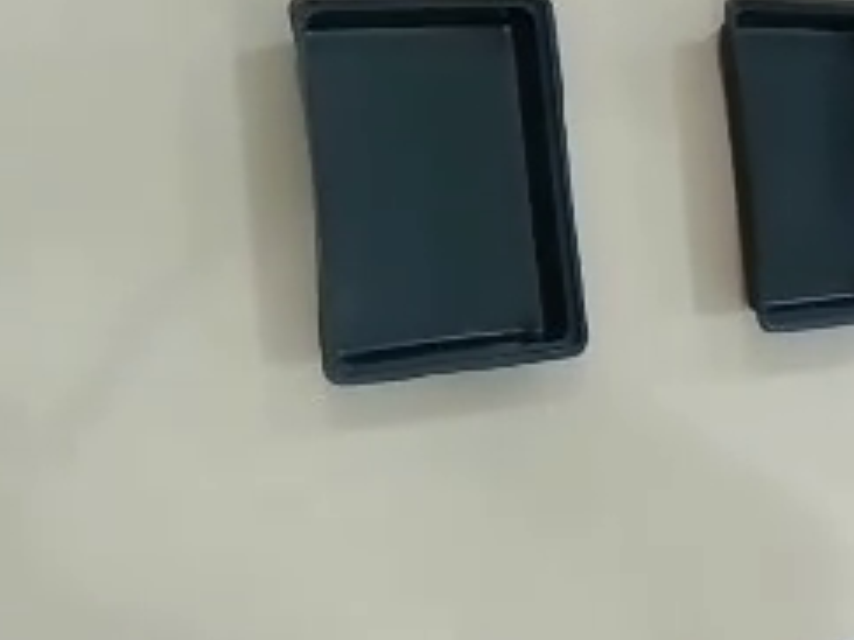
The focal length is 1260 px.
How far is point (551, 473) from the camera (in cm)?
66.3
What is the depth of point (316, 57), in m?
0.618
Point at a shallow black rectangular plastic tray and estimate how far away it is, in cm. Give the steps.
Position in the image: (428, 85)
Edge pixels: (315, 189), (565, 163)
Apparent size = √((565 - 315)² + (189 - 163)²) = 251 px
Physical size ≈ 12.9 cm
Depth = focal length × physical size / apparent size = 1260 × 12.9 / 251 = 64.8 cm
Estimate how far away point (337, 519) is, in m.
0.625
